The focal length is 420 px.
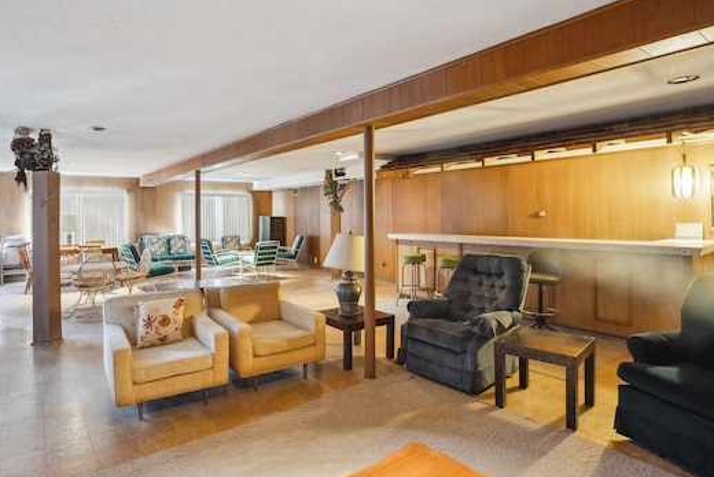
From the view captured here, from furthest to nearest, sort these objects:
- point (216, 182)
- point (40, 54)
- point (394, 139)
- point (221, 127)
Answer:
point (216, 182)
point (394, 139)
point (221, 127)
point (40, 54)

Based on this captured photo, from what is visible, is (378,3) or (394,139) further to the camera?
(394,139)

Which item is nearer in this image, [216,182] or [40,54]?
[40,54]

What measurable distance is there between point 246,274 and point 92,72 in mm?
7387

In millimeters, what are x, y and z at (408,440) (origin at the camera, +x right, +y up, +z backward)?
(324, -1296, -2770)

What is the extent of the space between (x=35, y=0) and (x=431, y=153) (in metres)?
5.94

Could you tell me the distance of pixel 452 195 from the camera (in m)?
6.90

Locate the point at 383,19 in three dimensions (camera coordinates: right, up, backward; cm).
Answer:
(14, 118, -223)

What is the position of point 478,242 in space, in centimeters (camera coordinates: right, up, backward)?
(164, -5, -581)

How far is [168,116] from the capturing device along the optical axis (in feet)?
13.8

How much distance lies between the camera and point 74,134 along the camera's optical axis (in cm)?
498

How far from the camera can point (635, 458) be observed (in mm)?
2646

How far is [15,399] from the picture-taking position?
10.7 feet

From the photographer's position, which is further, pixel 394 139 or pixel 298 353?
pixel 394 139

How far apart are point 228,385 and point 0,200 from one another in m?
8.87

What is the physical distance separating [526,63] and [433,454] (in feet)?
7.15

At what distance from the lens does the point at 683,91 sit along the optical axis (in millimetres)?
3901

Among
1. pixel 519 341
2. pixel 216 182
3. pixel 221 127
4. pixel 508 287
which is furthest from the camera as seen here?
pixel 216 182

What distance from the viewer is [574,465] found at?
2552 millimetres

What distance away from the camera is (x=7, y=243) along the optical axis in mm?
8544

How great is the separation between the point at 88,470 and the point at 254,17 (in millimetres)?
2715

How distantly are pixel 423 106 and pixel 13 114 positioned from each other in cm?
408

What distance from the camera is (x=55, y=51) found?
8.16 feet
